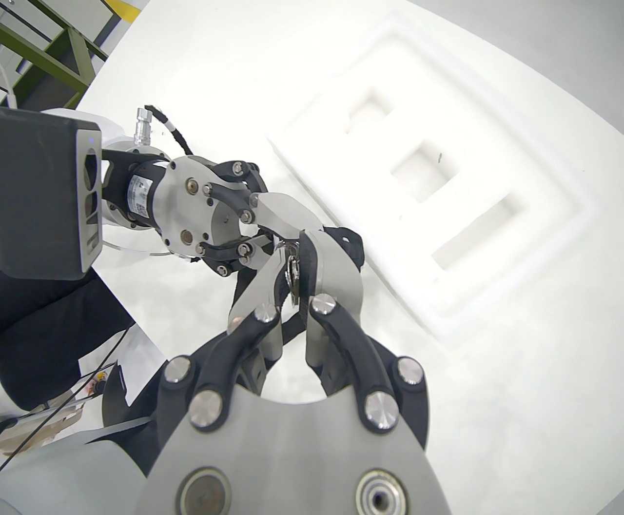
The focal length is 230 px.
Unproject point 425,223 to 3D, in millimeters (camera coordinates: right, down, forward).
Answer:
(128, -29, 237)

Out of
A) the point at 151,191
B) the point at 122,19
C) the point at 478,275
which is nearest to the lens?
the point at 151,191

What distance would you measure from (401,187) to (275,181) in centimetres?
16.1

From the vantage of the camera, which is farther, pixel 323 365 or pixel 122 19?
pixel 122 19

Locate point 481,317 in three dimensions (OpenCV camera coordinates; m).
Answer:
(0.205, 0.076, 0.253)

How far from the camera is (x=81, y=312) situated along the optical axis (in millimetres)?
536

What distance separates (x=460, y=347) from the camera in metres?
0.257

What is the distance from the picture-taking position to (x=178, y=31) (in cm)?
35.7

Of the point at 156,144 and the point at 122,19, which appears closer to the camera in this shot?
the point at 156,144

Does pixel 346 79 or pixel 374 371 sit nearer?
pixel 374 371

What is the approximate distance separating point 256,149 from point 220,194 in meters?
0.194

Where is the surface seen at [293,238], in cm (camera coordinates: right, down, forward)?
(-0.6, -0.8, 15.5)

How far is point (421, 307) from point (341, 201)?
13.7 cm

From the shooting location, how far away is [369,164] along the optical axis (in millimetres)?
251

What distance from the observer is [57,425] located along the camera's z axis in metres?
0.799

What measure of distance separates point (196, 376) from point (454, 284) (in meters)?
0.242

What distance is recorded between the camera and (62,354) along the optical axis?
1.726 ft

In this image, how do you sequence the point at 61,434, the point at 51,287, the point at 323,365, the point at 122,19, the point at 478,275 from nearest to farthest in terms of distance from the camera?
the point at 323,365 < the point at 478,275 < the point at 51,287 < the point at 61,434 < the point at 122,19

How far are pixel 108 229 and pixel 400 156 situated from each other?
45.0 cm

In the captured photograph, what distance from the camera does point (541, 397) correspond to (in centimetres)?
23.2

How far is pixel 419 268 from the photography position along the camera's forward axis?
0.235 m

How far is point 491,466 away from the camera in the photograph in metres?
0.240

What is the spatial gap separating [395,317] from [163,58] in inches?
20.80
